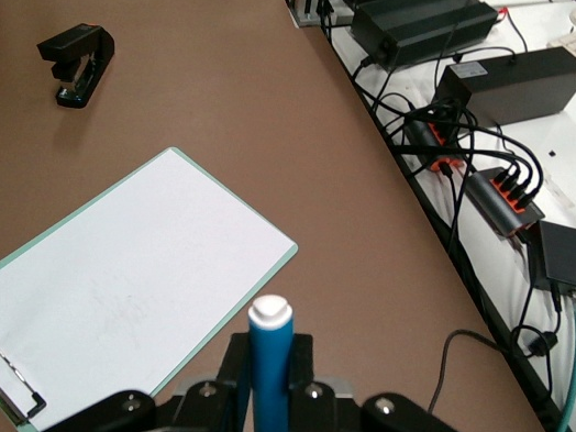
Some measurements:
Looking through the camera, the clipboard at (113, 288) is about 45.3cm away.
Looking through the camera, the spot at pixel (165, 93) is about 62.0cm away.
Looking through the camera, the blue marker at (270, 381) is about 14.9cm away.
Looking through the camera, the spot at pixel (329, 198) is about 54.9cm away.
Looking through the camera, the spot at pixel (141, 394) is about 11.8cm away.
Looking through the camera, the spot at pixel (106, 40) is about 62.3cm away.
